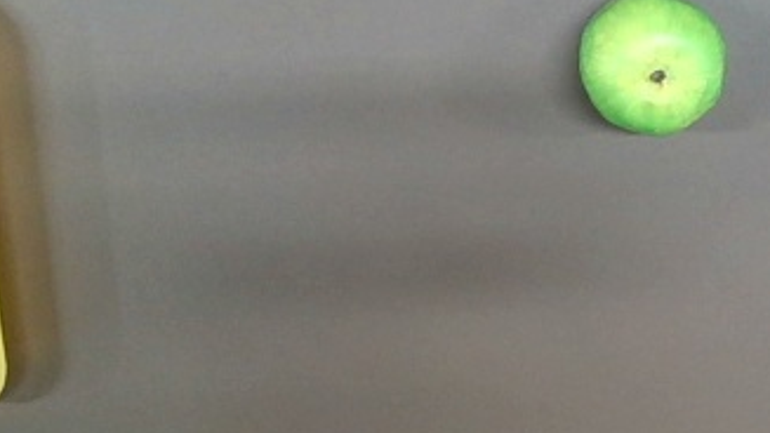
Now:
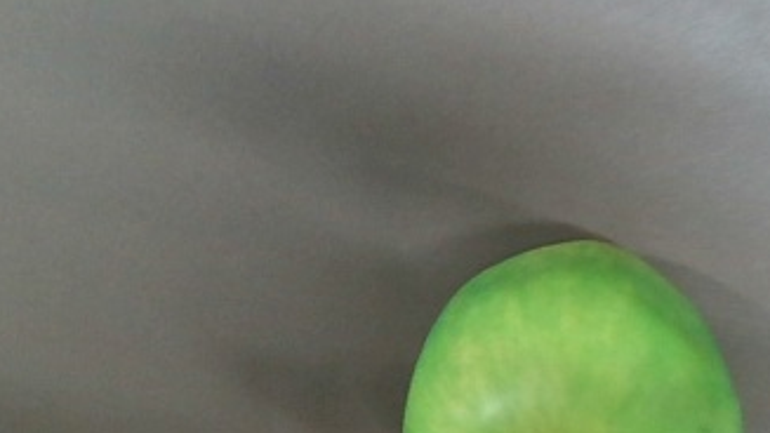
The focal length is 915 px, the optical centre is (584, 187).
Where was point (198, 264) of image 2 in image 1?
[468, 79]
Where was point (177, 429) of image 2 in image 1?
[485, 160]
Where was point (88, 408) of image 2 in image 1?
[440, 167]
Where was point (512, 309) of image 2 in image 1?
[618, 17]
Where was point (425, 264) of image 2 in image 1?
[568, 37]
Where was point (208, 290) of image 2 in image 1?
[476, 89]
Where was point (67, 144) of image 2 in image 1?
[389, 48]
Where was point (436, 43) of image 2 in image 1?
out of view
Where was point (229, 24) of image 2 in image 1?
out of view
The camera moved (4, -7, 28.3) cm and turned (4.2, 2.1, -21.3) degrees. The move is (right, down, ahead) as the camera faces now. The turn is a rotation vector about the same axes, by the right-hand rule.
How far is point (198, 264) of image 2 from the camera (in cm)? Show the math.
In image 1: (468, 79)
Lens distortion: small
With the camera's turn undone = (468, 79) rotated by (-4.2, -2.1, 21.3) degrees = (470, 104)
Parallax in x = 470 - 198 = 272 px
Pixels from centre = 470 - 584 = -114 px
Depth = (focal length * move right - pixels from centre * move ahead) / parallax = (915 * 4 - (-114) * 28.3) / 272 = (3660 - (-3226.2)) / 272 = 6886.2 / 272 = 25.3 cm
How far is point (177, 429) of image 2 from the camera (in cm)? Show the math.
In image 1: (485, 160)
Lens distortion: small
With the camera's turn undone = (485, 160) rotated by (-4.2, -2.1, 21.3) degrees = (456, 185)
Parallax in x = 456 - 177 = 279 px
Pixels from centre = 456 - 584 = -128 px
Depth = (focal length * move right - pixels from centre * move ahead) / parallax = (915 * 4 - (-128) * 28.3) / 279 = (3660 - (-3622.4)) / 279 = 7282.4 / 279 = 26.1 cm
